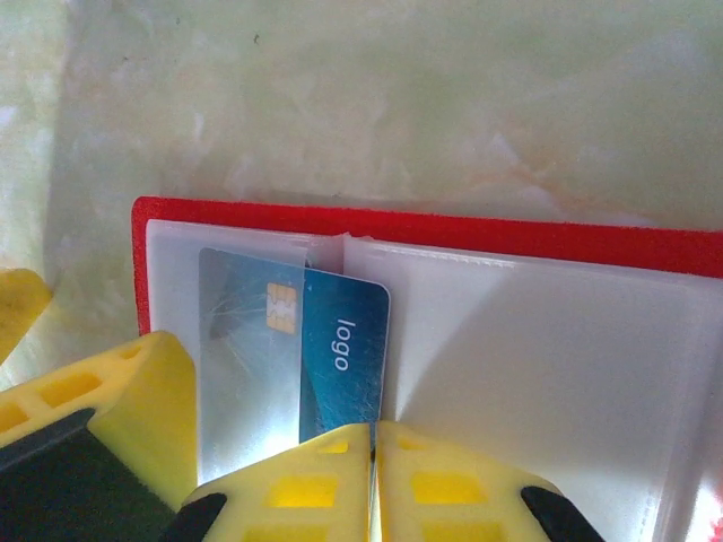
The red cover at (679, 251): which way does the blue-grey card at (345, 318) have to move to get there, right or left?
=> Right.
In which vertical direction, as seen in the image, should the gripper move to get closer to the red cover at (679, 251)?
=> Up.
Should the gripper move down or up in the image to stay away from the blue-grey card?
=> Down.
